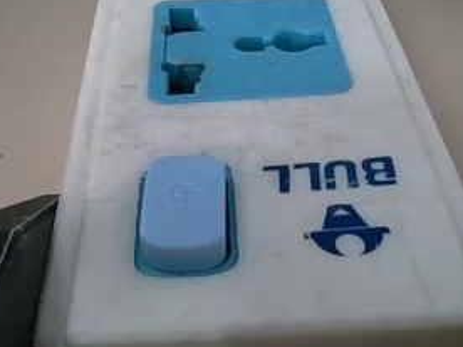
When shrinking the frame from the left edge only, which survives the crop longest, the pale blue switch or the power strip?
the power strip
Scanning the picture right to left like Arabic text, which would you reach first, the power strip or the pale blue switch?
the power strip
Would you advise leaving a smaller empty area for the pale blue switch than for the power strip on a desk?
yes
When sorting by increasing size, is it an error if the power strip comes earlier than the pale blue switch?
yes
